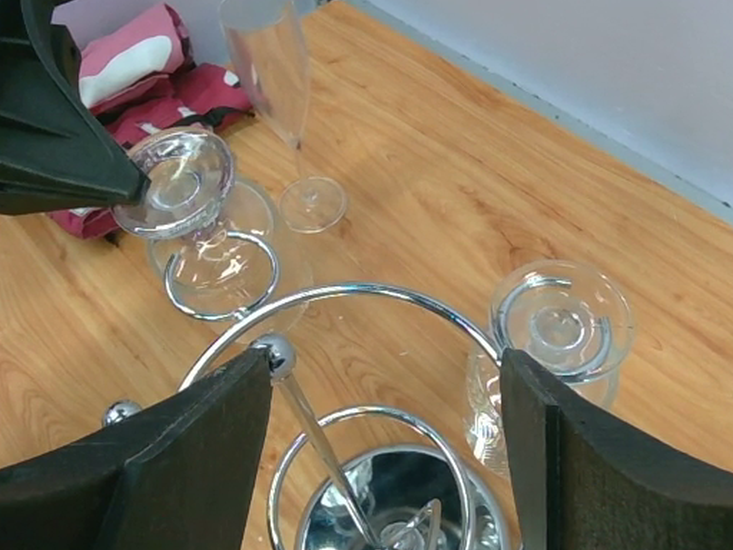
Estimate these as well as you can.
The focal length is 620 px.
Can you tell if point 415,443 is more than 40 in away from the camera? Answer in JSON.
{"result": false}

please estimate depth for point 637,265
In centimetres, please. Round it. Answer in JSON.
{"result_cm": 52}

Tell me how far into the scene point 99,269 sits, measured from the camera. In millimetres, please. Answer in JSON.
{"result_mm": 588}

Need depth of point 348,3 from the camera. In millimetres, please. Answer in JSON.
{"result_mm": 784}

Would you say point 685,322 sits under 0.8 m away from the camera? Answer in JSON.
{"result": true}

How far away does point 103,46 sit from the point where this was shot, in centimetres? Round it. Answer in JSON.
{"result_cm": 63}

